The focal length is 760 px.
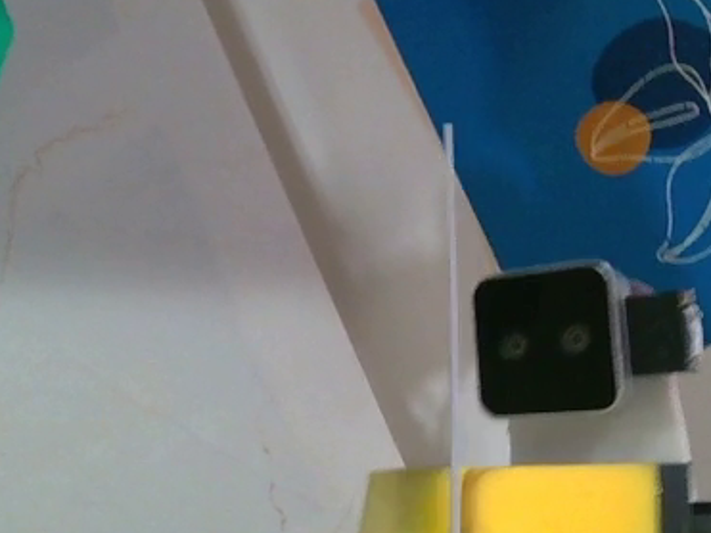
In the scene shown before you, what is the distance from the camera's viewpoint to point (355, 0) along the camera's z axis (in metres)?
0.718

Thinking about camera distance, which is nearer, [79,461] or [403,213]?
[79,461]

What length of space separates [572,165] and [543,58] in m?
0.098

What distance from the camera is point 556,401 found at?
20.1 cm

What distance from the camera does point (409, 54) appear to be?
0.695m

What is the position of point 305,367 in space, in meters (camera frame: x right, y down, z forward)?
(-0.033, 0.070, 0.525)

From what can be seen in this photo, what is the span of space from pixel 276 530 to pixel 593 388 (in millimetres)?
257

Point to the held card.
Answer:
[455, 330]

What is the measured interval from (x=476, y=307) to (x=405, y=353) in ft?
1.517

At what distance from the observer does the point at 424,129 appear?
685 mm

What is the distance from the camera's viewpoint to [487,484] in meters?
0.121

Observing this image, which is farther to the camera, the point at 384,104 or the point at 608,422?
the point at 384,104

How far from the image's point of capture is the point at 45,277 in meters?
0.352

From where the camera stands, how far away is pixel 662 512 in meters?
0.124

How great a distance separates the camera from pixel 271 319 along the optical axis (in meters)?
0.515

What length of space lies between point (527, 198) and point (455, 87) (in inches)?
4.77

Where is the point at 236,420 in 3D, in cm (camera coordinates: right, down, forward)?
(-6.5, 8.5, 42.2)

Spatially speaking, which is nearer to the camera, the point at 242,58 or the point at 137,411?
the point at 137,411
